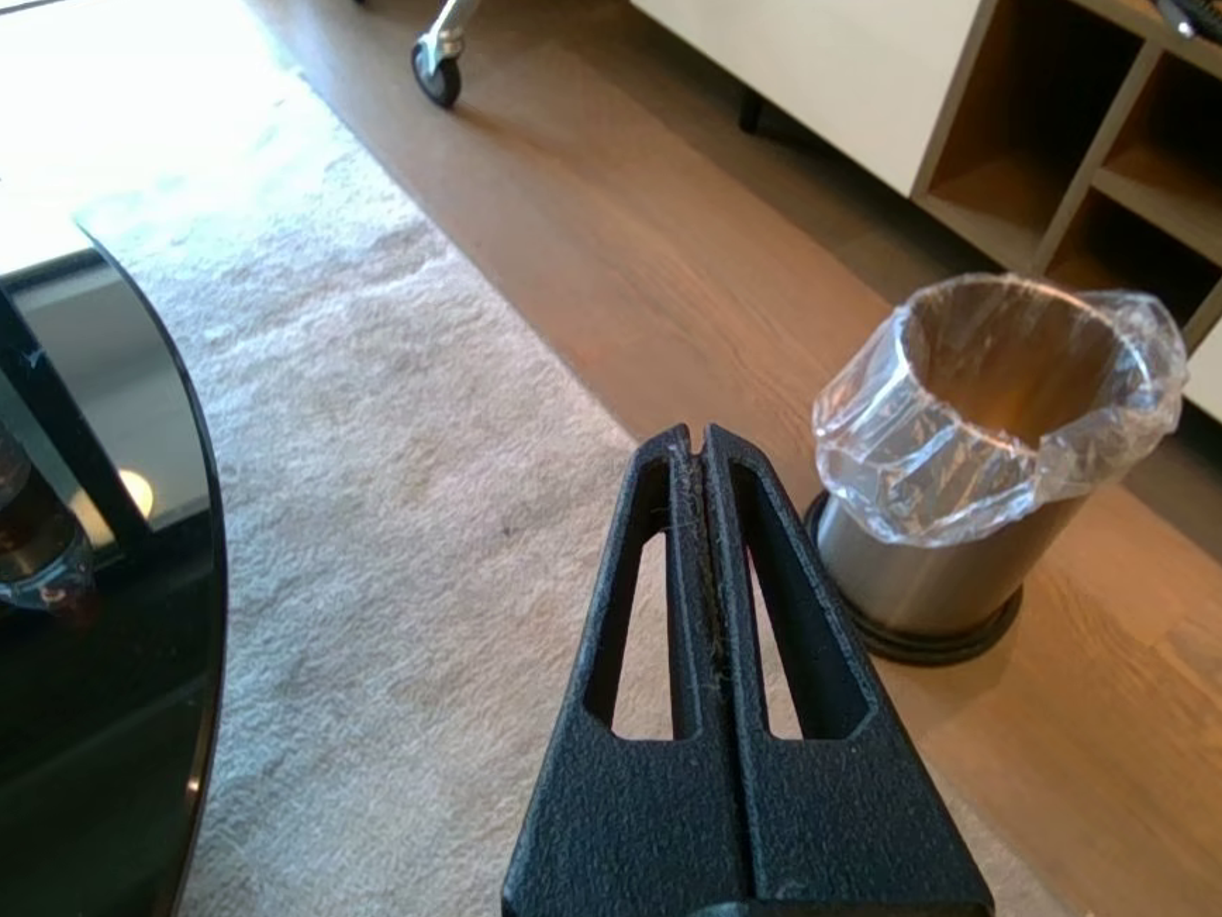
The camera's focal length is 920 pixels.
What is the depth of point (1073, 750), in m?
0.852
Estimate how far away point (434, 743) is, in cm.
82.2
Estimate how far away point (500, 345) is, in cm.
112.2
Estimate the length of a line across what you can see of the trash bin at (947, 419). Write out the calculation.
Real size ≈ 21.6 cm
Edge pixels: (862, 349), (1069, 519)
Size in pixels = √((1069 - 862)² + (519 - 349)²) = 268 px
